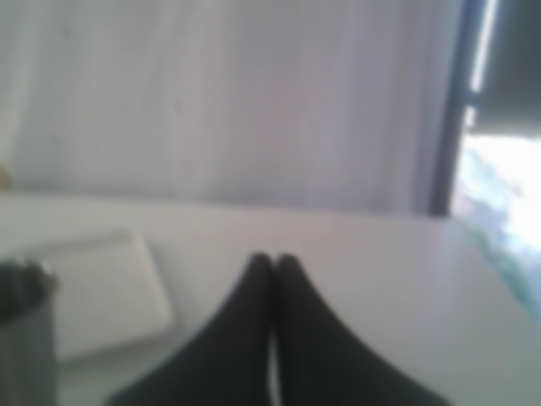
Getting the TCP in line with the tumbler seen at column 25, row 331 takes 16 centimetres left and 12 centimetres down.
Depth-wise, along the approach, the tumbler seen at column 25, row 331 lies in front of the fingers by 13 centimetres.
